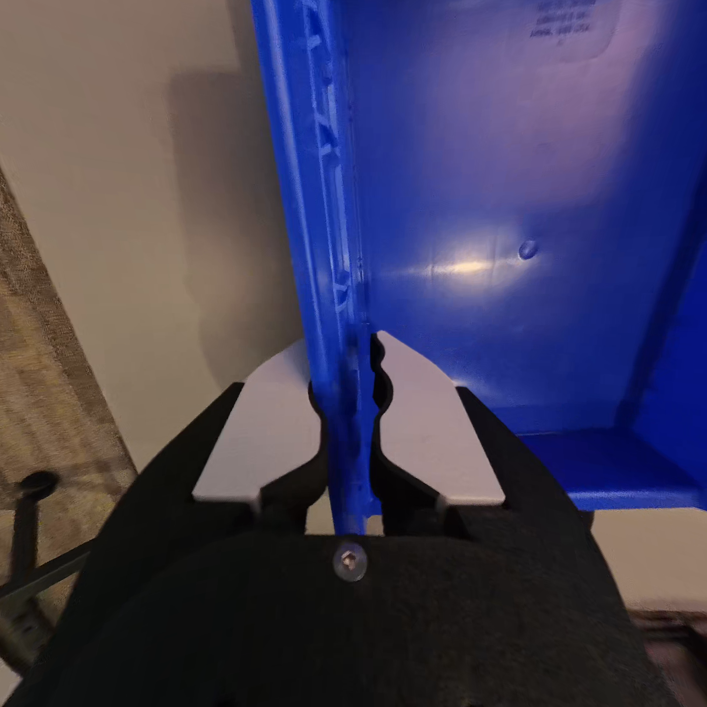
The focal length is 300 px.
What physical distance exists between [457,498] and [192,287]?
7.24 inches

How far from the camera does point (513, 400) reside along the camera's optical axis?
0.208 m

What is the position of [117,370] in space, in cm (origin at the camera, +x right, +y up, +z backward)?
(-16.6, -1.2, -20.9)

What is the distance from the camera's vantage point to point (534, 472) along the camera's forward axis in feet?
0.227

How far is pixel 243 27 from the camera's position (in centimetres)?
13.2

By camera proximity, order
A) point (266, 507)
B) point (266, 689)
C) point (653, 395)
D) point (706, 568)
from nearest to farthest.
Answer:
point (266, 689) < point (266, 507) < point (653, 395) < point (706, 568)

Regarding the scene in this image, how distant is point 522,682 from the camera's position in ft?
0.125

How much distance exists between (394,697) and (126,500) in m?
0.059

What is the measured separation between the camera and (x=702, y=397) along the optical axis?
0.173 meters

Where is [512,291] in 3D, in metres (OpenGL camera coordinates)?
(0.096, 0.038, -0.178)

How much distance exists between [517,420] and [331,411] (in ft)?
0.568

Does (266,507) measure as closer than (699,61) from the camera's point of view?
Yes

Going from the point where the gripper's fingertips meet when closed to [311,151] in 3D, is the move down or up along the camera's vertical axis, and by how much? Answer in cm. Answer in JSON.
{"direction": "up", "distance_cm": 4.7}

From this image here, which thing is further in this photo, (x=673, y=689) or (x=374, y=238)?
(x=673, y=689)

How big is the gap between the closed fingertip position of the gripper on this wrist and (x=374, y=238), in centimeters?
6.2

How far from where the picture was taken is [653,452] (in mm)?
199

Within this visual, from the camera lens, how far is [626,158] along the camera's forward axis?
0.494 ft

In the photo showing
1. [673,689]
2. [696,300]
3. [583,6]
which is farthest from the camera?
[673,689]

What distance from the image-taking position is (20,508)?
44.41 inches

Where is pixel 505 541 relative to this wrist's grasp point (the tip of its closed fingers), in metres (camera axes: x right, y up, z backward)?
(0.030, -0.043, 0.088)

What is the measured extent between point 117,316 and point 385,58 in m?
0.208

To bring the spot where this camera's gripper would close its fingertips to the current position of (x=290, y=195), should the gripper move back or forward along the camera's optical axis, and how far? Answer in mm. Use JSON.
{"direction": "back", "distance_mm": 68}

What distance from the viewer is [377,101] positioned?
0.142 m

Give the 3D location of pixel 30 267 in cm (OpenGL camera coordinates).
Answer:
(-99.0, 26.3, -90.8)

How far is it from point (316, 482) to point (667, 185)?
0.741 ft

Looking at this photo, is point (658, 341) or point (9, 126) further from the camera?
point (658, 341)

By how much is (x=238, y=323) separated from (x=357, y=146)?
12.1 cm
